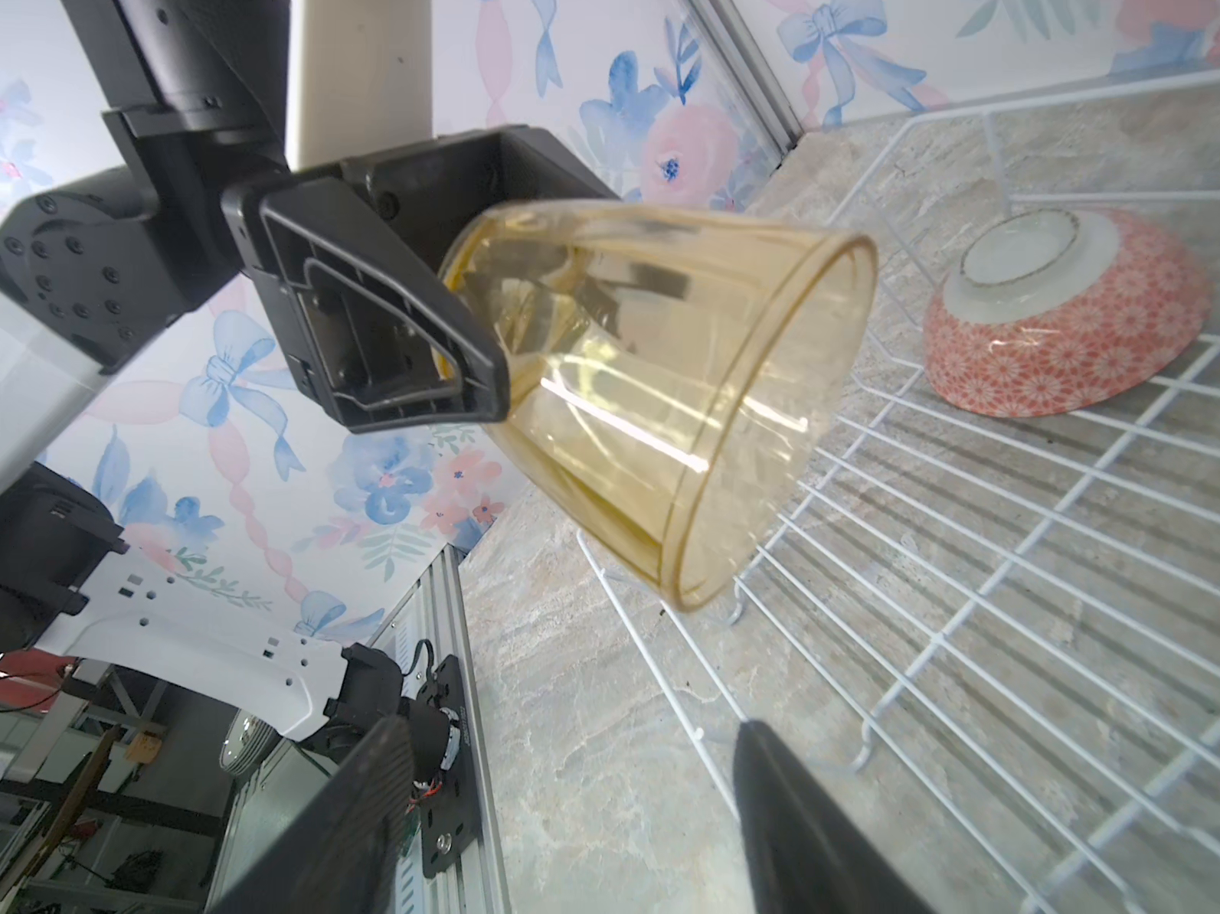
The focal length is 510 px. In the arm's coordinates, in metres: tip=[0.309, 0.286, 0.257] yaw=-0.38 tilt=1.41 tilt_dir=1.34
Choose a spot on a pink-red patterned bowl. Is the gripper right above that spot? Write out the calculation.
Pink-red patterned bowl: at (1112, 325)
Spot straight below the gripper: below the picture
Error right in the picture: about 0.177 m
Error up in the picture: about 0.172 m
Picture right, in the arm's axes = (cos(yaw), sin(yaw)) = (cos(-0.38), sin(-0.38)) = (0.929, -0.371)
Picture up, in the arm's axes = (-sin(yaw), cos(yaw)) = (0.371, 0.929)
Move = error right * picture right + error up * picture up = 0.177 * (0.929, -0.371) + 0.172 * (0.371, 0.929) = (0.228, 0.094) m
Goal = tip + move = (0.309, 0.286) + (0.228, 0.094) = (0.537, 0.380) m
Distance to move = sqrt(0.228^2 + 0.094^2) = 0.247 m
Lined up (within 0.02 m)? 0.247 >= 0.02, so no
